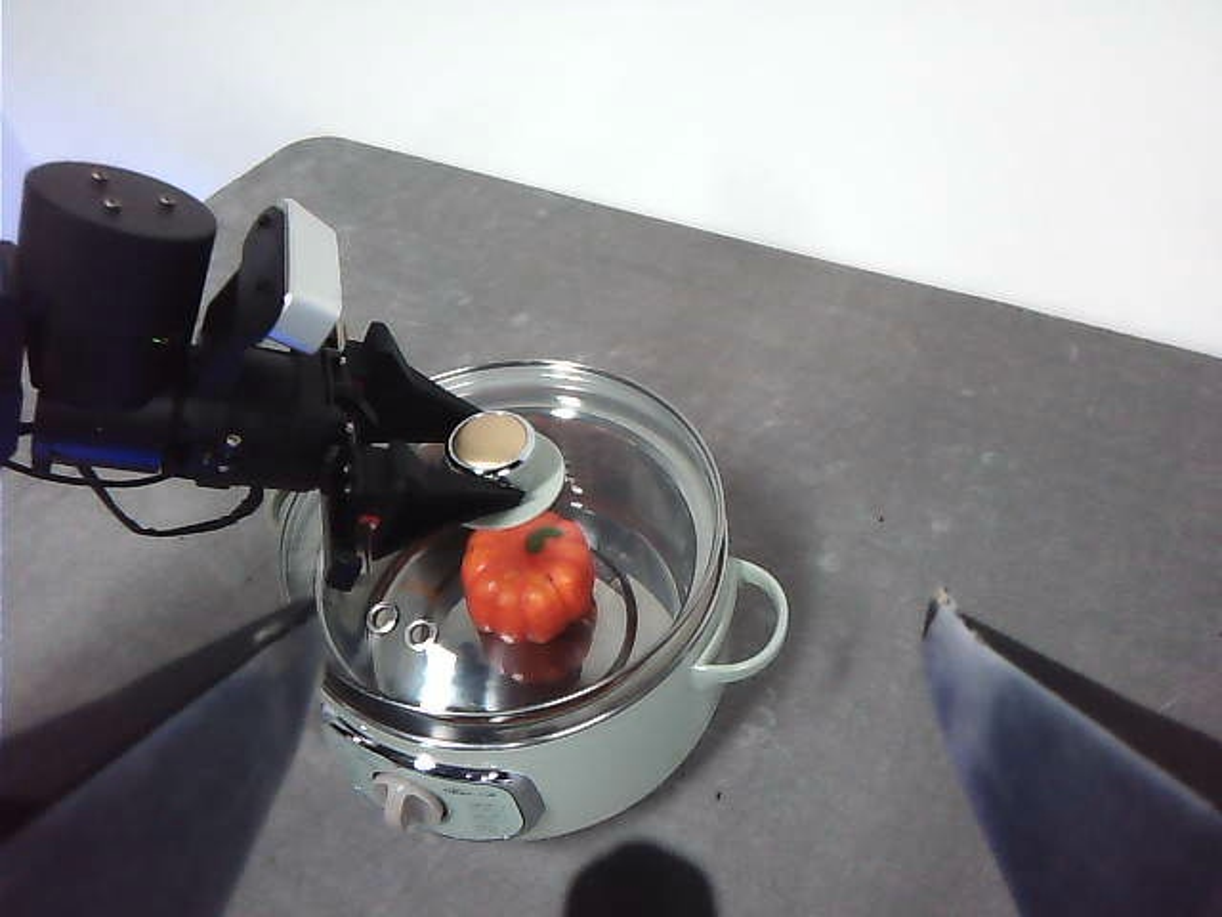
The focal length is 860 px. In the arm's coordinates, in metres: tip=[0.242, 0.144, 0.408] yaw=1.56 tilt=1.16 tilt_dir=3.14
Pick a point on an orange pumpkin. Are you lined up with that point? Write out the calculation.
Orange pumpkin: pixel (529, 575)
Spot straight below the gripper: below the picture
Error right in the picture ≈ -0.053 m
Error up in the picture ≈ 0.218 m
Picture right, in the arm's axes = (cos(yaw), sin(yaw)) = (cos(1.56), sin(1.56)) = (0.011, 1.000)
Picture up, in the arm's axes = (-sin(yaw), cos(yaw)) = (-1.000, 0.011)
Move = error right × picture right + error up × picture up = -0.053 × (0.011, 1.000) + 0.218 × (-1.000, 0.011) = (-0.219, -0.051) m
New position = tip + move = (0.242, 0.144) + (-0.219, -0.051) = (0.023, 0.093) m
Length of the move = √((-0.219)² + (-0.051)²) = 0.225 m
Lined up (within 0.02 m)? 0.225 ≥ 0.02, so no
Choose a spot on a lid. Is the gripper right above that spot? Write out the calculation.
Lid: pixel (640, 480)
Spot straight below the gripper: below the picture
Error right in the picture ≈ 0.010 m
Error up in the picture ≈ 0.294 m
Picture right, in the arm's axes = (cos(yaw), sin(yaw)) = (cos(1.56), sin(1.56)) = (0.011, 1.000)
Picture up, in the arm's axes = (-sin(yaw), cos(yaw)) = (-1.000, 0.011)
Move = error right × picture right + error up × picture up = 0.010 × (0.011, 1.000) + 0.294 × (-1.000, 0.011) = (-0.294, 0.013) m
New position = tip + move = (0.242, 0.144) + (-0.294, 0.013) = (-0.052, 0.157) m
Length of the move = √((-0.294)² + 0.013²) = 0.294 m
Lined up (within 0.02 m)? 0.294 ≥ 0.02, so no
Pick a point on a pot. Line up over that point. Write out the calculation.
Pot: pixel (556, 767)
Spot straight below the gripper: below the picture
Error right in the picture ≈ -0.031 m
Error up in the picture ≈ 0.109 m
Picture right, in the arm's axes = (cos(yaw), sin(yaw)) = (cos(1.56), sin(1.56)) = (0.011, 1.000)
Picture up, in the arm's axes = (-sin(yaw), cos(yaw)) = (-1.000, 0.011)
Move = error right × picture right + error up × picture up = -0.031 × (0.011, 1.000) + 0.109 × (-1.000, 0.011) = (-0.109, -0.030) m
New position = tip + move = (0.242, 0.144) + (-0.109, -0.030) = (0.133, 0.114) m
Length of the move = √((-0.109)² + (-0.030)²) = 0.113 m
Lined up already (within 0.02 m)? 0.113 ≥ 0.02, so no
